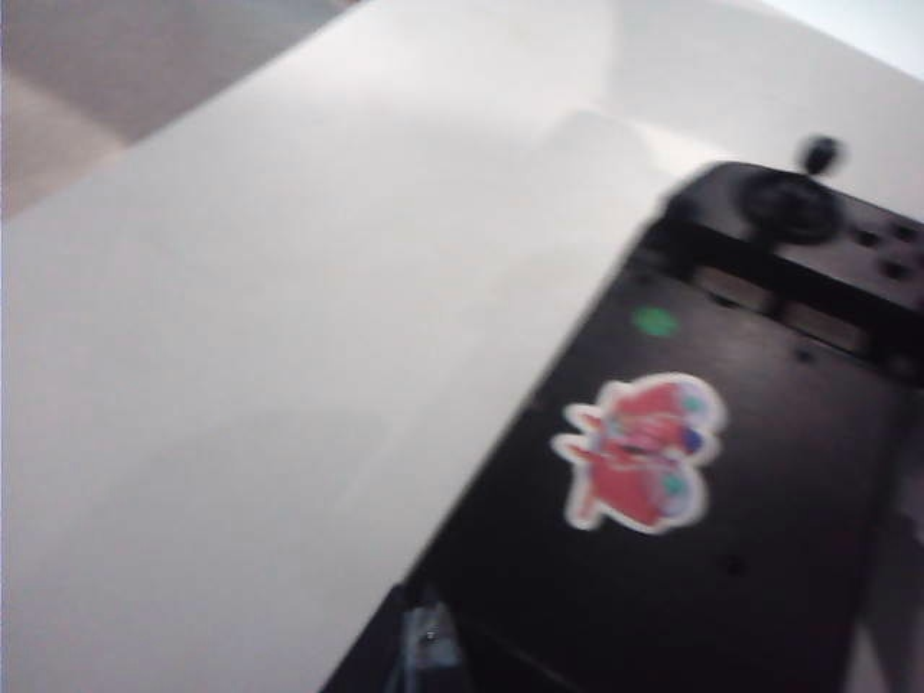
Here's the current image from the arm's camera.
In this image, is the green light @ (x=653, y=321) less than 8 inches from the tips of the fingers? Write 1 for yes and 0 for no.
1
